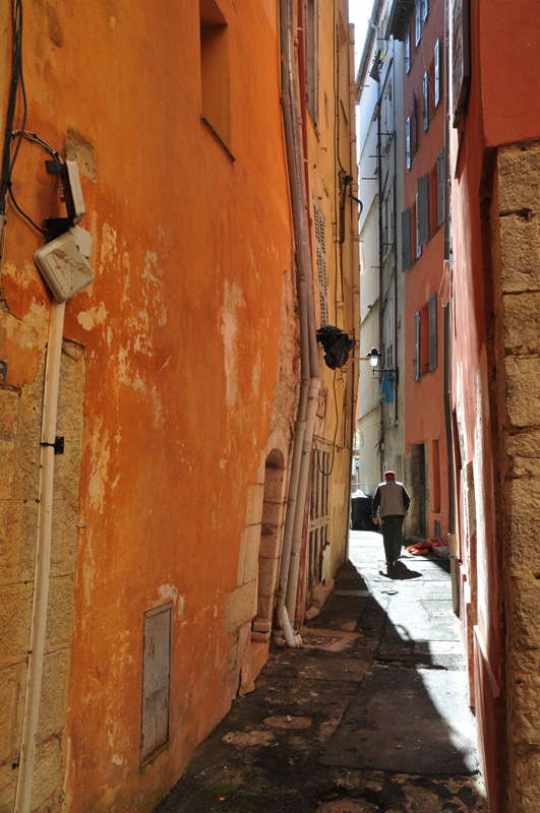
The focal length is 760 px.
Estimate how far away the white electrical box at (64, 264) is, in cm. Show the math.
Edges: (36, 266), (89, 233)
True size ≈ 22.2 cm
Size in pixels = √((89 - 36)² + (266 - 233)²) = 62 px
Distance = focal length × true size / size in pixels = 760 × 22.2 / 62 = 272.1 cm
